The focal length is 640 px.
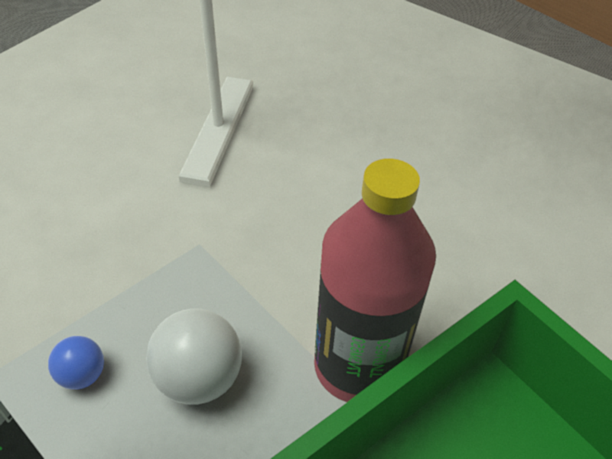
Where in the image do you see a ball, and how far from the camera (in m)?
[193, 356], 0.420 m

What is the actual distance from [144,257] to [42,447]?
6.85 inches

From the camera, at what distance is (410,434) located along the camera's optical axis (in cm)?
45.0

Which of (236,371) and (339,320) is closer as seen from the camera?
(339,320)

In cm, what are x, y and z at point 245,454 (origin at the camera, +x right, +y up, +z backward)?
(-4.2, -15.6, -44.1)

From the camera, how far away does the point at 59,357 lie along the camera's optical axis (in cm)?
44.6

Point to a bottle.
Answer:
[372,281]

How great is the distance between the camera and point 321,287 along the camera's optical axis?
400 millimetres

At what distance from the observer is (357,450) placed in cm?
42.6

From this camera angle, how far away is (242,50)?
757 millimetres

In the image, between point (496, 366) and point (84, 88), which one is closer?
point (496, 366)

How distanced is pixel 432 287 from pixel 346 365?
0.142 metres

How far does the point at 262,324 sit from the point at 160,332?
9.9 centimetres

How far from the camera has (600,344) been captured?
1.660ft

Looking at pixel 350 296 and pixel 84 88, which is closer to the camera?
pixel 350 296

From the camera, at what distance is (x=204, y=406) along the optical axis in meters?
0.463

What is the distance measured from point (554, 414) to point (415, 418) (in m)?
0.102

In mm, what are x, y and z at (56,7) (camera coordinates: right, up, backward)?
(-991, 882, -2526)

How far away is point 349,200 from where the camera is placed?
60.2cm
